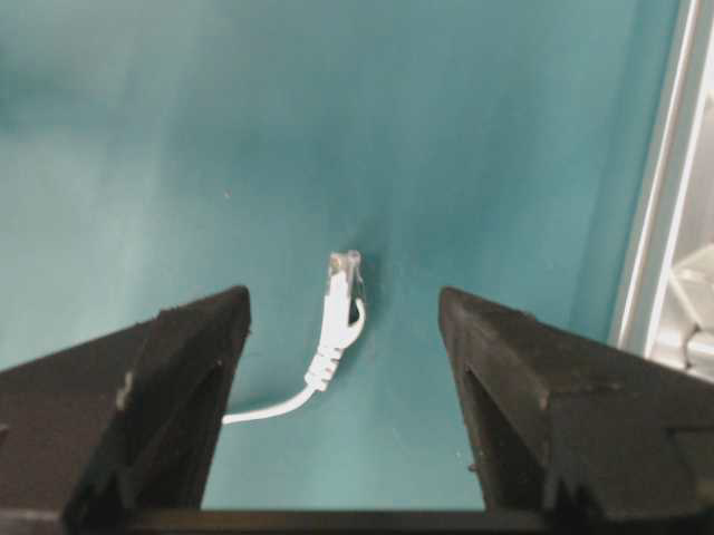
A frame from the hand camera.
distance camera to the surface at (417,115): 215 mm
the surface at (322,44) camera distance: 217 mm
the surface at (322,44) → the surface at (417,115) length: 36 mm
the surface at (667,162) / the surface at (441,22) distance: 76 mm
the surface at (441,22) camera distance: 216 mm
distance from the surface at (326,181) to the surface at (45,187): 85 mm
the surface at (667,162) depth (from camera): 197 mm
